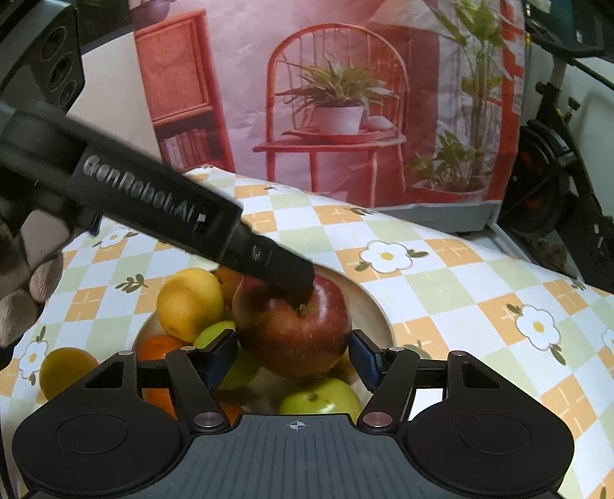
[request] If you stretched a string from the yellow lemon at (190, 303) straight to the lone orange fruit at (65, 369), how long would it be in centimetres?
[reply] Roughly 11.6 cm.
[request] If you stretched a string from point (284, 183) straight to the checked floral tablecloth at (441, 284), how long would it be in centimetres?
[reply] Roughly 67.1 cm.
[request] If you stretched a string from the green apple at (321, 397) straight to point (375, 329), how long would it be in centimetres?
[reply] Roughly 8.6 cm.
[request] If you stretched a string from point (490, 61) straight to point (300, 33), how long would it be in centimetres?
[reply] Roughly 62.7 cm.
[request] If you stretched a string from point (155, 99) straight to point (433, 209), how long would it be in centimetres?
[reply] Roughly 97.4 cm.
[request] Quick one: depth of point (490, 61) in centimetres?
[reply] 57.5 cm from the camera.
[request] Range to the lone orange fruit at (65, 369) in centimetres?
[reply] 15.2 cm.
